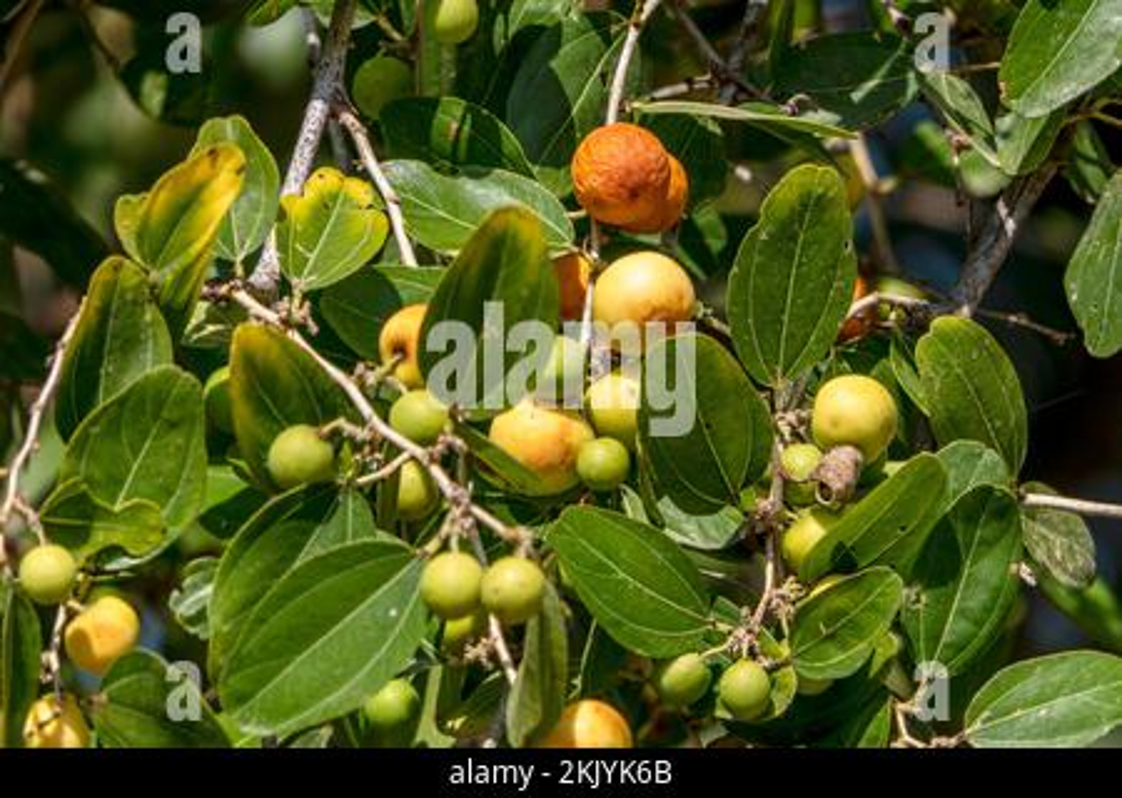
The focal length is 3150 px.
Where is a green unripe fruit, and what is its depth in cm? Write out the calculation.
Location: (853, 415)
Edges: (816, 397), (893, 432)
Span in the image = √((893 − 816)² + (432 − 397)²) = 85 px
Actual span ≈ 1.2 cm
Depth = focal length × actual span ÷ span in the image = 3150 × 1.2 ÷ 85 = 44.5 cm
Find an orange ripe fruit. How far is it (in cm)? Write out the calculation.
Location: (622, 175)
Edges: (604, 125), (644, 230)
Span in the image = √((644 − 604)² + (230 − 125)²) = 112 px
Actual span ≈ 1.7 cm
Depth = focal length × actual span ÷ span in the image = 3150 × 1.7 ÷ 112 = 47.8 cm
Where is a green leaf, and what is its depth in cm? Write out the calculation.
Location: (746, 115)
Edges: (632, 103), (853, 133)
Span in the image = √((853 − 632)² + (133 − 103)²) = 223 px
Actual span ≈ 3.4 cm
Depth = focal length × actual span ÷ span in the image = 3150 × 3.4 ÷ 223 = 48.0 cm
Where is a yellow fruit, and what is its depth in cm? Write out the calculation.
Location: (542, 445)
Edges: (504, 412), (579, 480)
Span in the image = √((579 − 504)² + (480 − 412)²) = 101 px
Actual span ≈ 1.4 cm
Depth = focal length × actual span ÷ span in the image = 3150 × 1.4 ÷ 101 = 43.7 cm
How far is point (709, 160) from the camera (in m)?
0.520
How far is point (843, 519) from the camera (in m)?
0.448
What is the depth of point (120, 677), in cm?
43.2
